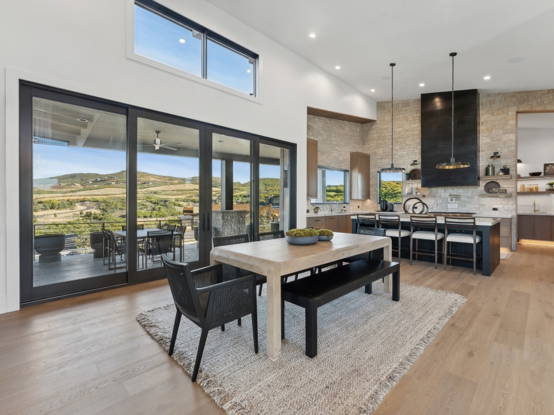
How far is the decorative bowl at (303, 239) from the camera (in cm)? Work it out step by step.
Endpoints: (285, 240), (318, 240)
Physical size ~ 30.9 cm
Size in the image = 318 - 285 = 33 px
Focal length ~ 290 px
Distance from the camera = focal length * physical size / size in the image = 290 * 30.9 / 33 = 271.5 cm
